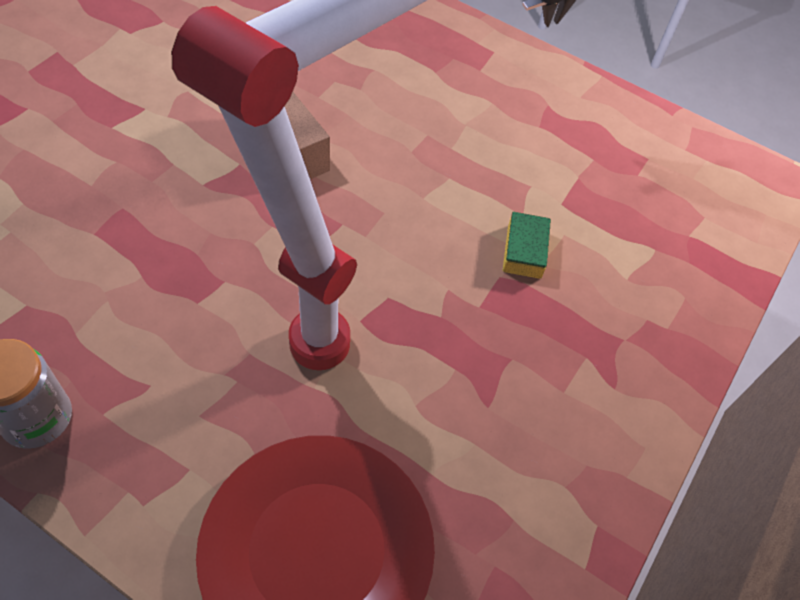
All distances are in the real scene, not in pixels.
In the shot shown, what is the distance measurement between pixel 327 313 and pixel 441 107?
510 mm

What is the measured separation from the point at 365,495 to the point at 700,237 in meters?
0.64

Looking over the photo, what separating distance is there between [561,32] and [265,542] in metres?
2.12

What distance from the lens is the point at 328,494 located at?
913 millimetres

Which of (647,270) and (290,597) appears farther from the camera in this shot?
(647,270)

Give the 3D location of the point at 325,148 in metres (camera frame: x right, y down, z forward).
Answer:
(-0.108, -0.220, 1.141)

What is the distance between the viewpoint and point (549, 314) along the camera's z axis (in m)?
1.08

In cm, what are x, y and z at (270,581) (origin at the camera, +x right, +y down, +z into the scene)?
(-14.1, 30.7, 85.6)

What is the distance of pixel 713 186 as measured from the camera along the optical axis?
1228mm

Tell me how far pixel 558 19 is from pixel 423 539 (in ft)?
2.32

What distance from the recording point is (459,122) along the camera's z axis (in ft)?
4.14

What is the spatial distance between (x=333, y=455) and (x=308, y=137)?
0.46 m

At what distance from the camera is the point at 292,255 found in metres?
0.81

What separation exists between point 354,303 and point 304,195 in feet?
1.23

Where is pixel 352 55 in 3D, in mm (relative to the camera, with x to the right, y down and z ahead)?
(-81, -415, 1331)

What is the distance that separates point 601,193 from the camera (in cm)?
120.3

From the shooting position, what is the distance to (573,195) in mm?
1197

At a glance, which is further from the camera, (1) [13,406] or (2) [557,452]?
(2) [557,452]

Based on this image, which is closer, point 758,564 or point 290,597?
point 290,597

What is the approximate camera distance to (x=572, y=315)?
42.43 inches

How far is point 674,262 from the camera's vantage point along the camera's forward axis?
114.1 centimetres

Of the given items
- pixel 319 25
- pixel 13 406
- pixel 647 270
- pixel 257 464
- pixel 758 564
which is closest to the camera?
pixel 319 25

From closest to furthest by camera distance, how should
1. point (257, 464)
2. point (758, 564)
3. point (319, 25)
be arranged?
1. point (319, 25)
2. point (257, 464)
3. point (758, 564)
